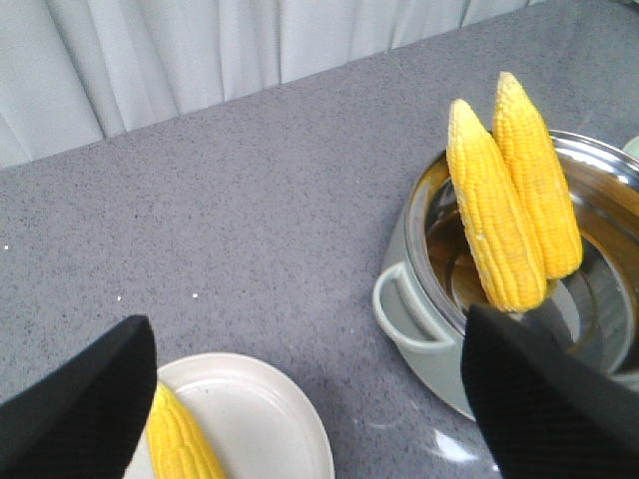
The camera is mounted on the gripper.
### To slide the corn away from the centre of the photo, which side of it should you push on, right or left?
left

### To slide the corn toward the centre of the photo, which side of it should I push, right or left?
right

